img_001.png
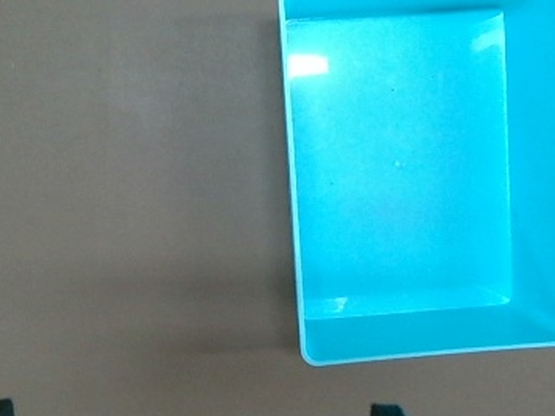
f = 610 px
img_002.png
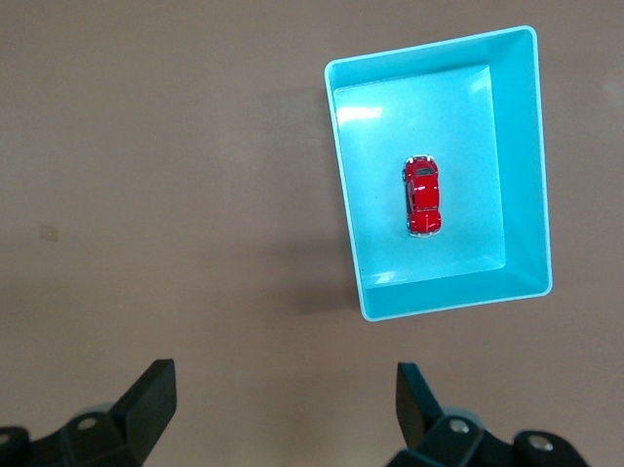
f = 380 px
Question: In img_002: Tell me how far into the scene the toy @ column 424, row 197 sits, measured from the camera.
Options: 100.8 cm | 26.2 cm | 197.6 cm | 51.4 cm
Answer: 51.4 cm

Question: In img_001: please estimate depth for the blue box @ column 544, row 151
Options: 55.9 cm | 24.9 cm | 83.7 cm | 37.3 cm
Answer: 55.9 cm

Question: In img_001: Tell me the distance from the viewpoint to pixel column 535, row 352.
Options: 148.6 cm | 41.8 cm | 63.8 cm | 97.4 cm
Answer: 63.8 cm

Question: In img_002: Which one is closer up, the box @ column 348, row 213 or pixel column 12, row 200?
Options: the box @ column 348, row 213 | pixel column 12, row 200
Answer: the box @ column 348, row 213

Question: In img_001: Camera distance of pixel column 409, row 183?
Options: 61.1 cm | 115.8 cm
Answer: 61.1 cm

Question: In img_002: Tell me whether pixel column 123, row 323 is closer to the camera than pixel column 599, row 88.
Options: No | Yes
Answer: No

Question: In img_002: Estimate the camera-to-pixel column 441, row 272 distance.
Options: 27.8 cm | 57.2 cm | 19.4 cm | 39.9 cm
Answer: 57.2 cm

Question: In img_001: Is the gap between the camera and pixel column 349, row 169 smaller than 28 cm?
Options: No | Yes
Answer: No

